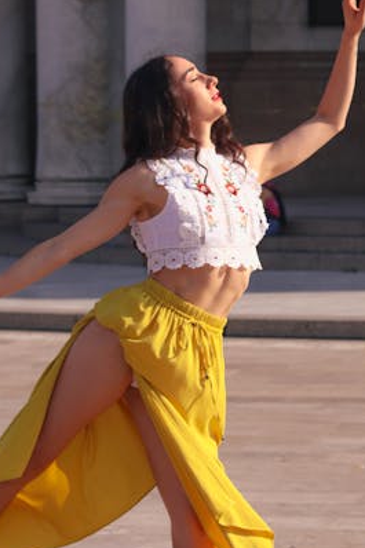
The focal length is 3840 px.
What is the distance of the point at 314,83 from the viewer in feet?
186

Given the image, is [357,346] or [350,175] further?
[350,175]

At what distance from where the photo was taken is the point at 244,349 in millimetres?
31182

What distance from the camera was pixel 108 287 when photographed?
3914cm

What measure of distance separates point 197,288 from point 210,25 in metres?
45.4

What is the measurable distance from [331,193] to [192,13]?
36.1ft

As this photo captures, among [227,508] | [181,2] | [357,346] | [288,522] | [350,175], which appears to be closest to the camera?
[227,508]

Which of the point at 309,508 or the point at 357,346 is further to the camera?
the point at 357,346

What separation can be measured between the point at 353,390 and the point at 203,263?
14485 millimetres

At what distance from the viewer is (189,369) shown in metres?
12.0

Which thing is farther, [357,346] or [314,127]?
[357,346]

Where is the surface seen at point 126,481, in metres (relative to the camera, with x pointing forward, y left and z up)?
(12.15, 0.18, -0.66)

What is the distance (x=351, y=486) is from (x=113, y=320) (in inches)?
310

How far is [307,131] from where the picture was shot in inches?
505

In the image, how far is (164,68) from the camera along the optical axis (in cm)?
1212

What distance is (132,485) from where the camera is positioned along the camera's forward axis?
12.1 m

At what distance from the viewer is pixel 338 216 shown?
45047mm

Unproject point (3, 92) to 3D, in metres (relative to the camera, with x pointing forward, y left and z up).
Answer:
(53.19, 2.48, 2.51)

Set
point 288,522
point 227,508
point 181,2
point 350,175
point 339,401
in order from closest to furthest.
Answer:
point 227,508 → point 288,522 → point 339,401 → point 181,2 → point 350,175

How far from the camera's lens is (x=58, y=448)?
12.1 m

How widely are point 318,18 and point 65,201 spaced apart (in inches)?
357

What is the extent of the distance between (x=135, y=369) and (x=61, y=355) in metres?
0.29

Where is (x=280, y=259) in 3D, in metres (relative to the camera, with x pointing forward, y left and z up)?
(42.61, -1.09, 0.16)
